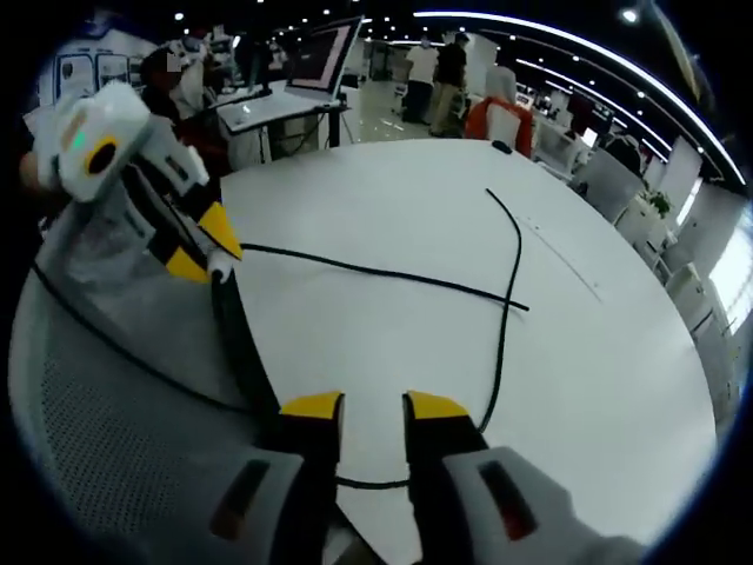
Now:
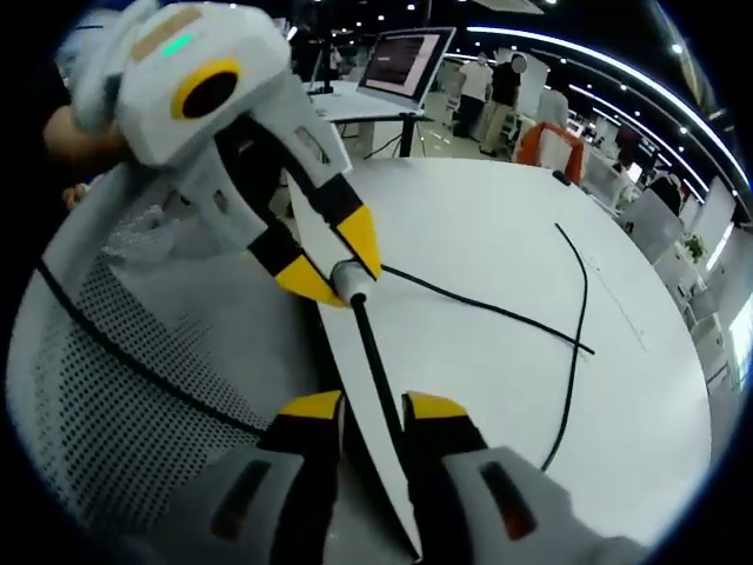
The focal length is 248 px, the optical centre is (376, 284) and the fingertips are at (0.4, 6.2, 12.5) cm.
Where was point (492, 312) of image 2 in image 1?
[407, 280]
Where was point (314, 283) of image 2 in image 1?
[192, 267]
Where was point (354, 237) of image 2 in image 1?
[212, 228]
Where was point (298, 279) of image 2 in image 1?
[180, 266]
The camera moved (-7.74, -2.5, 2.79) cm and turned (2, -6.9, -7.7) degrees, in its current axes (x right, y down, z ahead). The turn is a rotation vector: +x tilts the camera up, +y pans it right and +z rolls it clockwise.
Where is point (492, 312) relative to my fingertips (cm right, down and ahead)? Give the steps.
Same point in image 1: (407, 280)
Lens distortion: too large to triangulate
Depth by eye ≈ 30.8 cm
Right of the camera ≈ 15.7 cm
Down from the camera ≈ 3.8 cm
Offset = (right, down, depth) - fingertips = (15.7, 3.8, 30.8) - (0.4, 6.2, 12.5) = (15.3, -2.4, 18.3) cm
Is that point where the fingertips would close? no
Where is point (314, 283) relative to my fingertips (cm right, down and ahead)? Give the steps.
Same point in image 1: (192, 267)
Lens distortion: too large to triangulate
Depth by eye ≈ 13.5 cm
Right of the camera = (x - centre x) × depth / focal length = (314 - 376) × 13.5 / 248 = -3.4 cm
Down from the camera = (y - centre y) × depth / focal length = (283 - 284) × 13.5 / 248 = -0.1 cm
Offset = (right, down, depth) - fingertips = (-3.4, -0.1, 13.5) - (0.4, 6.2, 12.5) = (-3.8, -6.3, 1.0) cm
Is that point where the fingertips would close? no
